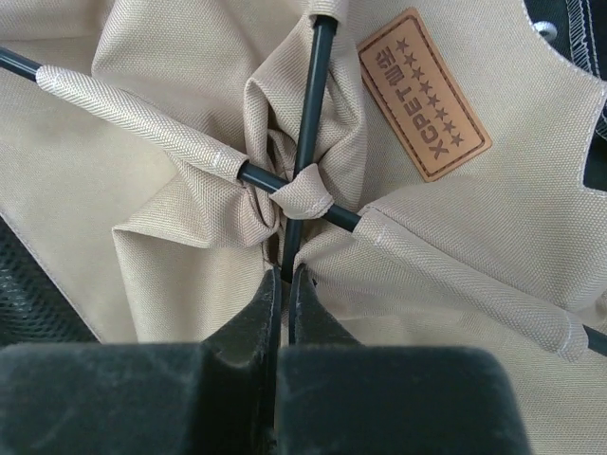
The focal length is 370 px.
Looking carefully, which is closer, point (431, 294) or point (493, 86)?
point (431, 294)

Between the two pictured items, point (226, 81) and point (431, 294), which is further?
point (226, 81)

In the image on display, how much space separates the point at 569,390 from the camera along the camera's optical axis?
166mm

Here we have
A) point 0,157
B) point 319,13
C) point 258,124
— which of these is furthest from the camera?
point 0,157

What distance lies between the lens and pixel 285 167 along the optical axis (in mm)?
134

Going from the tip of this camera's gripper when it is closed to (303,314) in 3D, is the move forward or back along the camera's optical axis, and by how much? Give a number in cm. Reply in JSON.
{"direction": "back", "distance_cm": 5.1}

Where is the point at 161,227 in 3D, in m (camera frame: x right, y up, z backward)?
(-0.054, 0.001, -0.138)

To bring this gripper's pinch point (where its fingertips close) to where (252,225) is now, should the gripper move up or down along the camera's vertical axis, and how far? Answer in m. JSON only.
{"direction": "up", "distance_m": 0.021}

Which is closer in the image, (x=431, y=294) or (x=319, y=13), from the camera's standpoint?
(x=319, y=13)

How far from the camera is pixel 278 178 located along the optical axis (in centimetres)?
12.2

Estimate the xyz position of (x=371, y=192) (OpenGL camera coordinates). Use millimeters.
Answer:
(31, 17, -176)

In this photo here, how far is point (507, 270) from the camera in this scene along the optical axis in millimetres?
133

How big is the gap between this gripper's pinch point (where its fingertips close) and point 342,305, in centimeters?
2.8

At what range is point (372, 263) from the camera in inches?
5.16

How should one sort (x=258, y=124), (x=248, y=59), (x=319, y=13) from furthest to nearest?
(x=248, y=59), (x=258, y=124), (x=319, y=13)

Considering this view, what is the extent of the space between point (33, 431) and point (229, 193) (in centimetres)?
10.5

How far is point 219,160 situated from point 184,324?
0.311 ft

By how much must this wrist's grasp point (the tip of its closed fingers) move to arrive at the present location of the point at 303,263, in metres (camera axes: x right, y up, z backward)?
(0.005, 0.007, 0.010)

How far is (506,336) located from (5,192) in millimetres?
262

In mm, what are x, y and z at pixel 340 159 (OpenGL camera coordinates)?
(12, 24, -127)

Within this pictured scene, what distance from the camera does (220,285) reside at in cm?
18.1

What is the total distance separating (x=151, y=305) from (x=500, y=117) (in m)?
0.17

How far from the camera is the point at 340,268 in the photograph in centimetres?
13.5

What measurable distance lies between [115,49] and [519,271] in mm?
175

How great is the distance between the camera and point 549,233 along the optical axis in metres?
0.14

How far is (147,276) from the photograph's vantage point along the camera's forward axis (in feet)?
0.53

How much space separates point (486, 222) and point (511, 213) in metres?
0.01
